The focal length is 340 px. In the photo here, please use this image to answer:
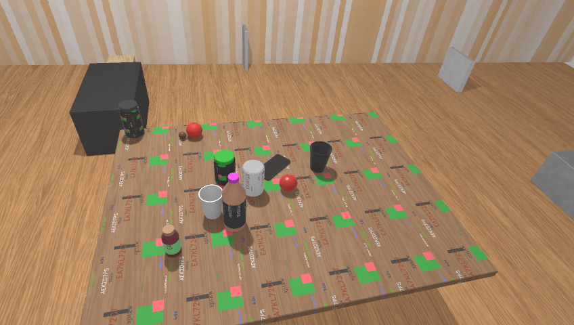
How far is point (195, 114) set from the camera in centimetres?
279.4

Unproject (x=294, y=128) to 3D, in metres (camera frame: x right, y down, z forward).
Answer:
(0.031, -0.146, 1.474)

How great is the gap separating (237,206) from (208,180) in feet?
0.901

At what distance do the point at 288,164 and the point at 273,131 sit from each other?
220 mm

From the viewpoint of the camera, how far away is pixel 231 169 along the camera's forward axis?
3.733ft

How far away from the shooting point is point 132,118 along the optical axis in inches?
50.31

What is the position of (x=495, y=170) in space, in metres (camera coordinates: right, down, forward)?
(1.566, 0.064, 2.543)

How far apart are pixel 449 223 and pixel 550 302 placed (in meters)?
1.161

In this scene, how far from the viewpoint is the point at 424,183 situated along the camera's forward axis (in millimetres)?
1273

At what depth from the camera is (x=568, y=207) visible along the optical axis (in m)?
2.237

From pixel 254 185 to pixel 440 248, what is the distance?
618 mm

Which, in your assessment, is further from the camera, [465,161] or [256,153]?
[465,161]

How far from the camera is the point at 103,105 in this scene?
2.157 m

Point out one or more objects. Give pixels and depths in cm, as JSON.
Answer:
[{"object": "can", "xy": [253, 177], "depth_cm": 109.1}, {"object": "bottle", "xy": [171, 241], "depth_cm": 91.1}, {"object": "jar", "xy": [131, 118], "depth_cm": 127.7}, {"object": "cup", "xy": [317, 159], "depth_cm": 121.9}]

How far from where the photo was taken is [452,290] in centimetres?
176.4

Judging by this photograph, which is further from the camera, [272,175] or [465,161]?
[465,161]

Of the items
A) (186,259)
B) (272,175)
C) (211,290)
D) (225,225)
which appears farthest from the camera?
(272,175)

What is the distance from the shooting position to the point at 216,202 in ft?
3.320
